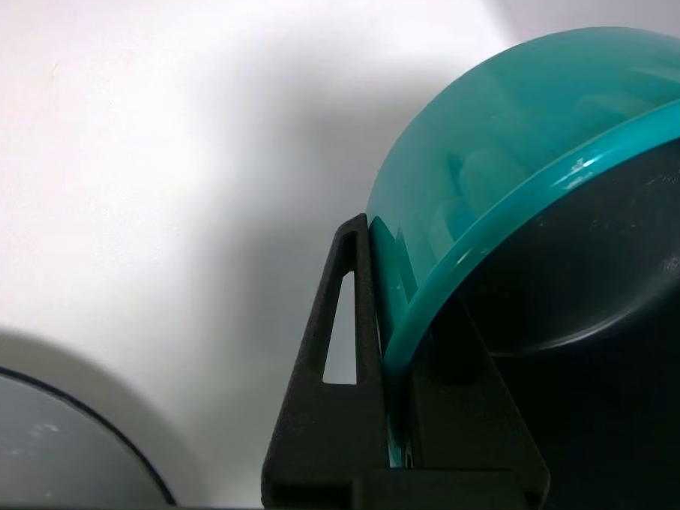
**Question:** Give me the range from the camera to the point at (99, 245).
**Answer:** 0.228 m

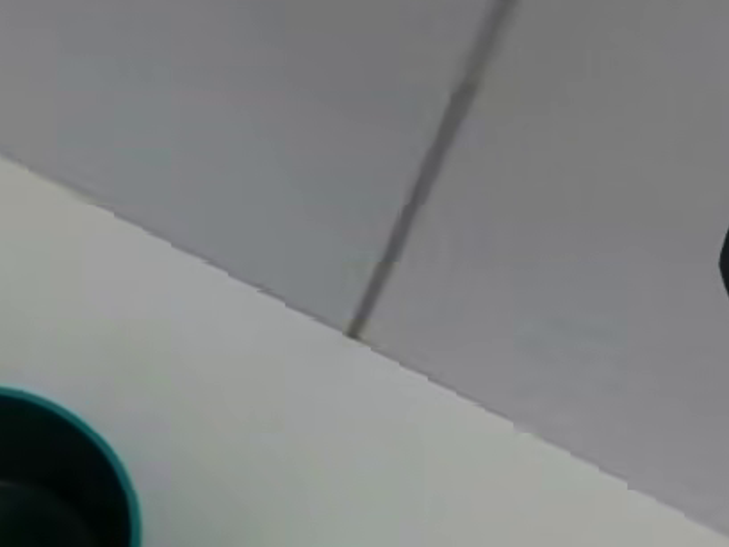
**Question:** Give me the range from the camera to the point at (409, 346).
**Answer:** 0.565 m

